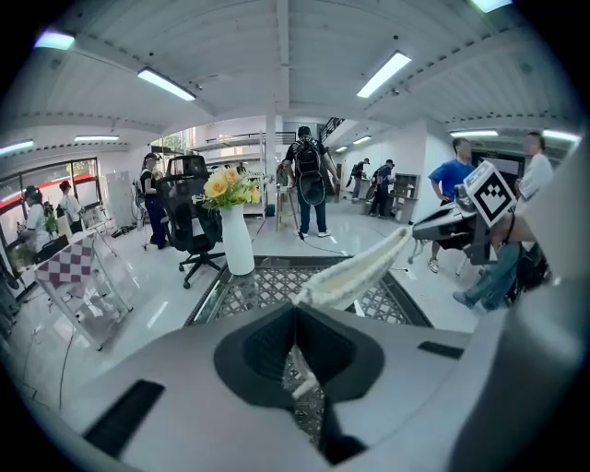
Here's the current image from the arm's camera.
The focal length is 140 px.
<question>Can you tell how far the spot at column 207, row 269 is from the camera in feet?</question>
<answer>4.8 feet.</answer>
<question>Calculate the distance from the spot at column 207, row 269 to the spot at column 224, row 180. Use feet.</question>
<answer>5.1 feet.</answer>
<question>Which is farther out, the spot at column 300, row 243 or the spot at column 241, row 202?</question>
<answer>The spot at column 300, row 243.</answer>
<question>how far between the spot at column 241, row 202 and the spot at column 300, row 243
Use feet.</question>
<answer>6.0 feet.</answer>
